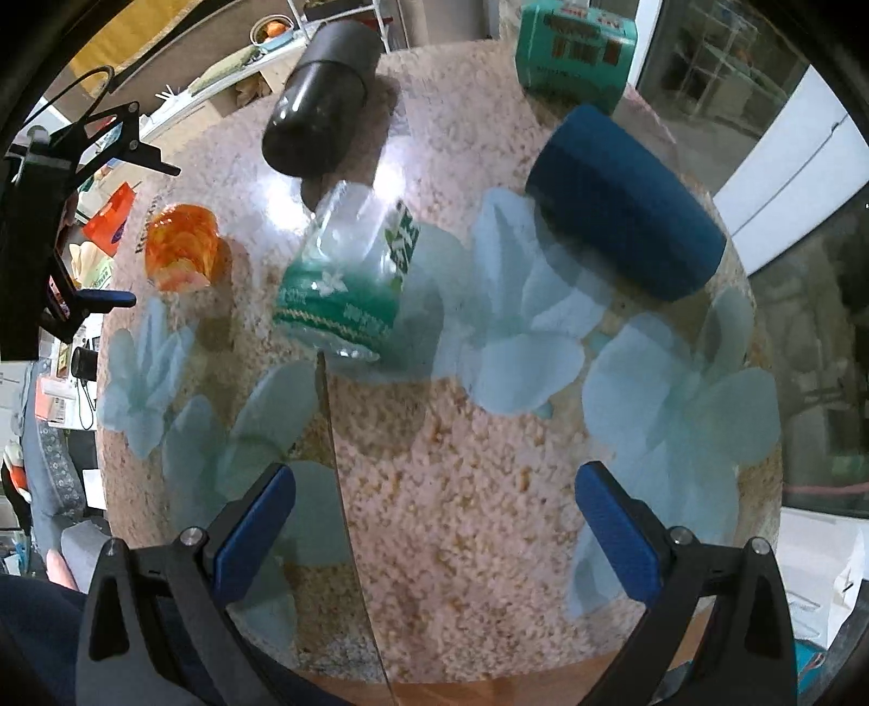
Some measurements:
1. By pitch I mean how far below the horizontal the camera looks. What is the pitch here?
76 degrees.
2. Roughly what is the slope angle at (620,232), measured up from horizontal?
82 degrees.
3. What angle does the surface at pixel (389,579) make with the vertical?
90 degrees.
